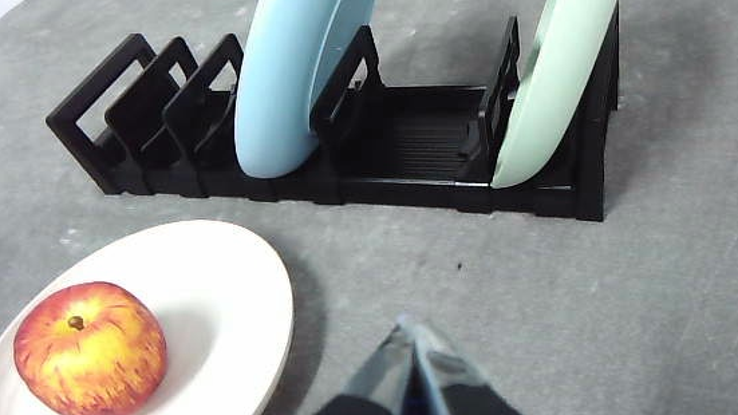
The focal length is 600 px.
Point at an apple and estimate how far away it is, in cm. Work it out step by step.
Position in the image: (90, 346)
Edges: (40, 301), (143, 404)
Size in pixels = √((143 − 40)² + (404 − 301)²) = 146 px
True size ≈ 7.7 cm
Depth = focal length × true size / size in pixels = 600 × 7.7 / 146 = 31.6 cm
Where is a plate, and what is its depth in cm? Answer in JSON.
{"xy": [214, 285], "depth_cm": 39.2}
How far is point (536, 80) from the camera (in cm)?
26.7
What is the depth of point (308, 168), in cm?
42.3
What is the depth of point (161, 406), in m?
0.344
